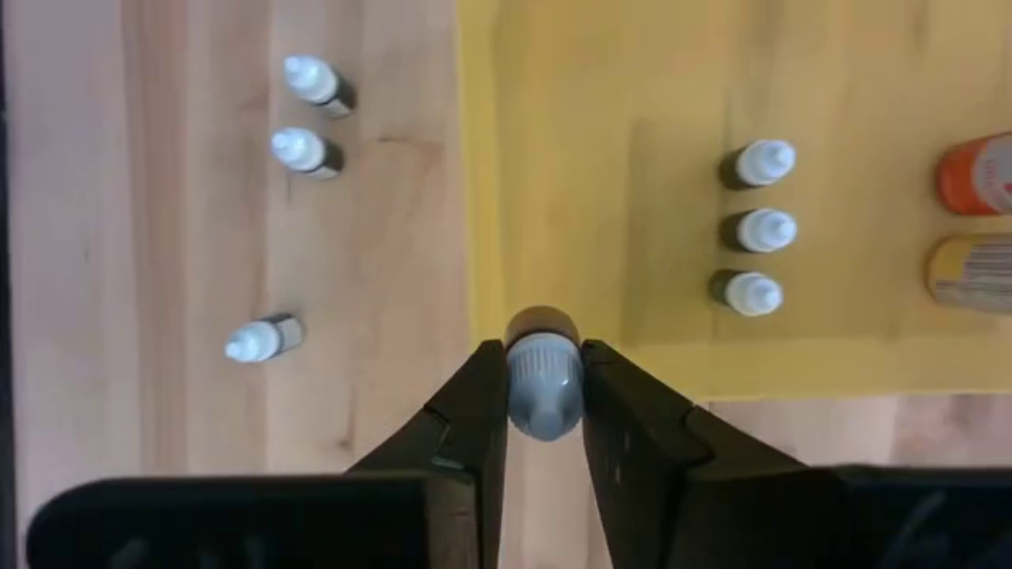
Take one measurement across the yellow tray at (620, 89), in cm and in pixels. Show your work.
True span ≈ 21.9 cm
Opposite edges: (468, 199), (935, 199)
Span in pixels = 935 - 468 = 467 px
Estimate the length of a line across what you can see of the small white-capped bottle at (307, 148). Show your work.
True span ≈ 1.8 cm
Opposite edges: (297, 171), (315, 134)
Span in pixels = √((315 - 297)² + (171 - 134)²) = 41 px
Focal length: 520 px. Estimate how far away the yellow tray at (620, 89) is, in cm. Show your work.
Depth = focal length · true span / span in pixels = 520 · 21.9 / 467 = 24.4 cm
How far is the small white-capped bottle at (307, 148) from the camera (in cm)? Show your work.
Depth = focal length · true span / span in pixels = 520 · 1.8 / 41 = 22.8 cm
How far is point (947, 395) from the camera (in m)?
0.242
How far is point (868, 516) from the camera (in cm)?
3.5
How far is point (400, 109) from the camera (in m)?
0.251
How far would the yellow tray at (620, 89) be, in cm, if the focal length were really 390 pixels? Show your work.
Depth = focal length · true span / span in pixels = 390 · 21.9 / 467 = 18.3 cm
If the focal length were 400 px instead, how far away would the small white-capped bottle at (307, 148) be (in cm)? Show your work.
Depth = focal length · true span / span in pixels = 400 · 1.8 / 41 = 17.6 cm
